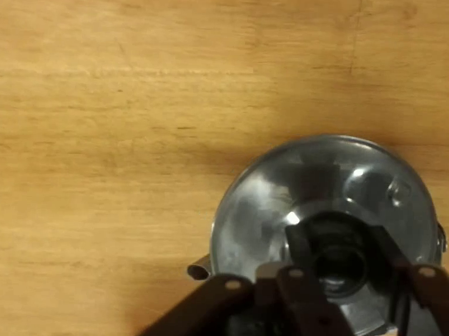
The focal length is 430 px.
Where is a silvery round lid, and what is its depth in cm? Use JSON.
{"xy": [329, 172], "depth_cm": 16.5}
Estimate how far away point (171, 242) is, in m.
0.340
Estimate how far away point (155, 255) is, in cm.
34.5
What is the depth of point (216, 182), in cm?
31.6
